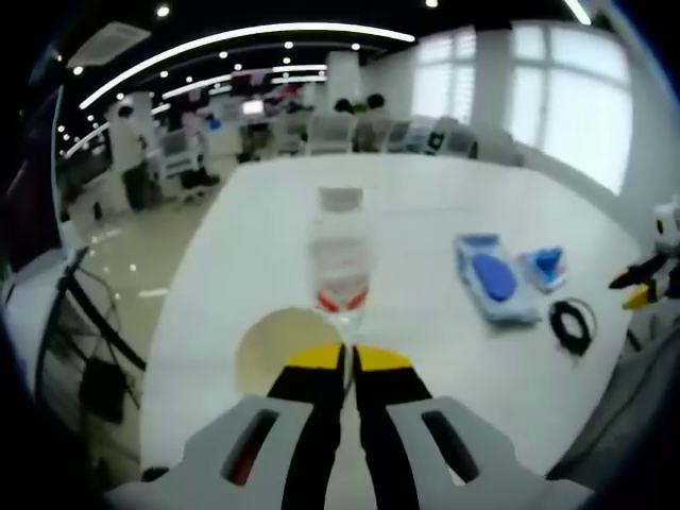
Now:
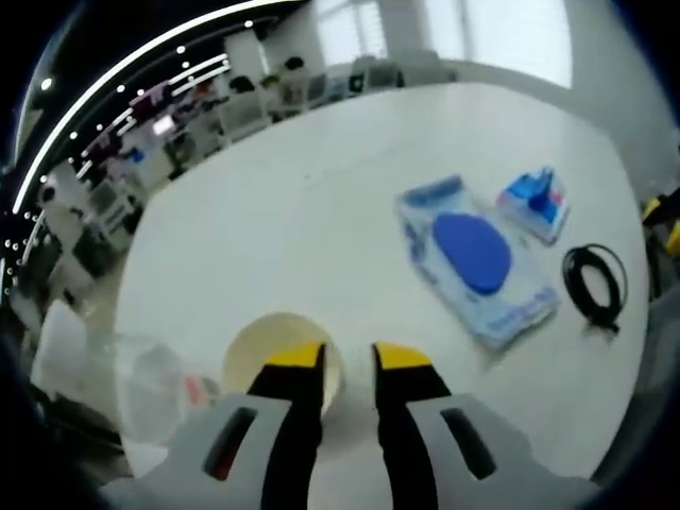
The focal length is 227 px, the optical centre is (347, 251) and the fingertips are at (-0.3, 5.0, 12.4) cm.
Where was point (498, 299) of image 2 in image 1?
[504, 304]
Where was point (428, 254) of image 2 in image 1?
[468, 270]
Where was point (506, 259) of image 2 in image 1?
[513, 287]
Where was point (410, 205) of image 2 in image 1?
[463, 242]
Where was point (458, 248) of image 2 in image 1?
[486, 273]
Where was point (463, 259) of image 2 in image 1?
[488, 279]
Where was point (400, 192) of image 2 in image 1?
[458, 233]
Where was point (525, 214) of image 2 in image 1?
[533, 269]
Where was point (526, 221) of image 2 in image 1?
[532, 274]
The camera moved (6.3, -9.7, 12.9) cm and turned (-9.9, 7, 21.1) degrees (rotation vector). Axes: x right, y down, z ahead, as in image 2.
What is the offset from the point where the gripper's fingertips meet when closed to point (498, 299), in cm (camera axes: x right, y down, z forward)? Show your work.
In image 1: (504, 304)
Lens distortion: too large to triangulate
Depth by eye ≈ 17.3 cm
Right of the camera ≈ 14.1 cm
Down from the camera ≈ 4.5 cm
From the fingertips = (right, down, depth) − fingertips = (14.1, 4.5, 17.3) − (-0.3, 5.0, 12.4) = (14.4, -0.5, 4.9) cm
Between the fingers? no
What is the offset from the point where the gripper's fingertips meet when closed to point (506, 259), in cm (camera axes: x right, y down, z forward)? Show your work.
In image 1: (513, 287)
Lens distortion: too large to triangulate
Depth by eye ≈ 19.2 cm
Right of the camera ≈ 16.4 cm
Down from the camera ≈ 0.9 cm
From the fingertips = (right, down, depth) − fingertips = (16.4, 0.9, 19.2) − (-0.3, 5.0, 12.4) = (16.7, -4.1, 6.8) cm
Between the fingers? no
